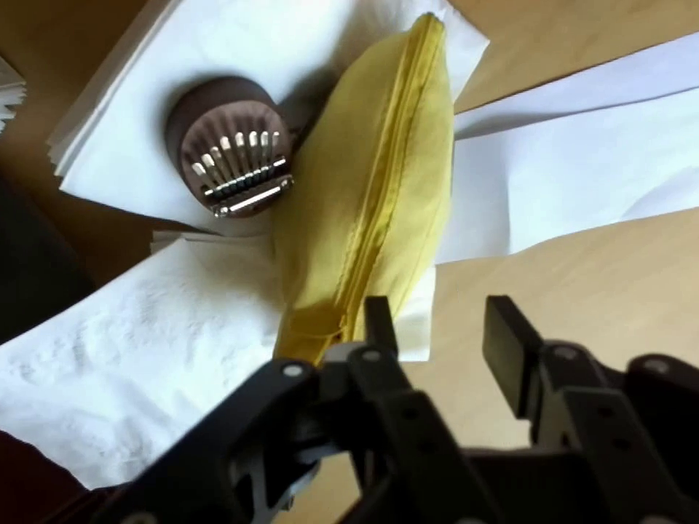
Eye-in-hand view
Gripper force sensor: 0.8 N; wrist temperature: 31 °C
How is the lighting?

Uneven, brighter on the right

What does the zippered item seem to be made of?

Fabric

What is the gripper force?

0.8 N

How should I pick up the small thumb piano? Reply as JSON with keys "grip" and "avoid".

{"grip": "hold the sides of the body gently", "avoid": "pulling or bending the metal tines"}

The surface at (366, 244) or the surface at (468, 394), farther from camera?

the surface at (468, 394)

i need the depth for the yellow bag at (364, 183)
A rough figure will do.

24 centimeters

